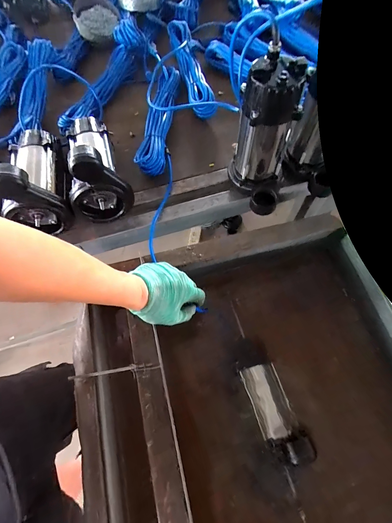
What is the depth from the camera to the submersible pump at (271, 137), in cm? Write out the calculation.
Edge pixels: (300, 57), (255, 213)
Actual size parallel to the image plane ≈ 31.3 cm
Size in pixels = √((300 − 255)² + (213 − 57)²) = 162 px
Focal length ≈ 250 px
Depth = focal length × actual size / size in pixels = 250 × 31.3 / 162 = 48.3 cm
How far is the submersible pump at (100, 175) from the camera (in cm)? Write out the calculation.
Edge pixels: (76, 119), (117, 219)
Actual size parallel to the image plane ≈ 22.8 cm
Size in pixels = √((117 − 76)² + (219 − 119)²) = 108 px
Depth = focal length × actual size / size in pixels = 250 × 22.8 / 108 = 52.8 cm
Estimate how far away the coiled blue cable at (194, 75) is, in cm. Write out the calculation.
Edge pixels: (175, 20), (208, 118)
Actual size parallel to the image plane ≈ 29.5 cm
Size in pixels = √((208 − 175)² + (118 − 20)²) = 103 px
Depth = focal length × actual size / size in pixels = 250 × 29.5 / 103 = 71.6 cm
